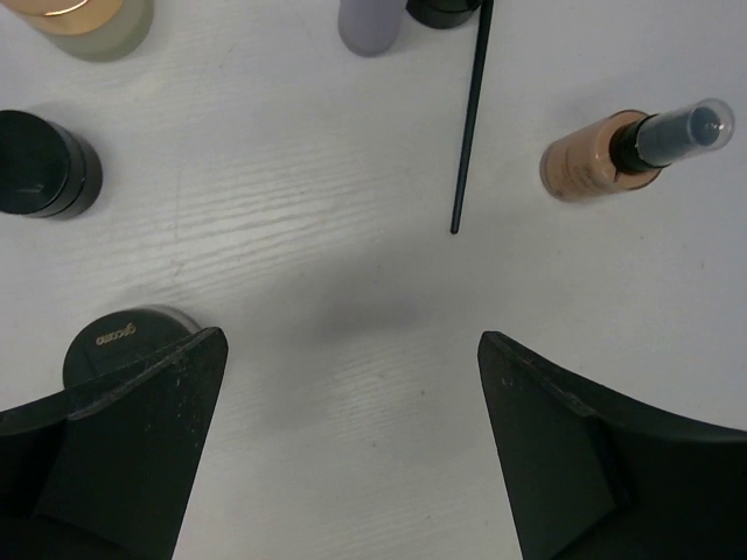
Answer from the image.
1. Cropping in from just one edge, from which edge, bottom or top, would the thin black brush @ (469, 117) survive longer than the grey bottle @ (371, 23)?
Top
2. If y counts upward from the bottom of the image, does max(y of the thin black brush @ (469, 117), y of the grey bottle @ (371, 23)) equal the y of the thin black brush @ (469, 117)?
No
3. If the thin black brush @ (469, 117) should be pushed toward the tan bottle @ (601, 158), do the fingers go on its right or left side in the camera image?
Left
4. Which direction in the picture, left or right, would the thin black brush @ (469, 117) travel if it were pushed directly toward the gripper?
Left
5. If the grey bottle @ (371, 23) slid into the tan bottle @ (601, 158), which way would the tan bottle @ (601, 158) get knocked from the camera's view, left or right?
Right
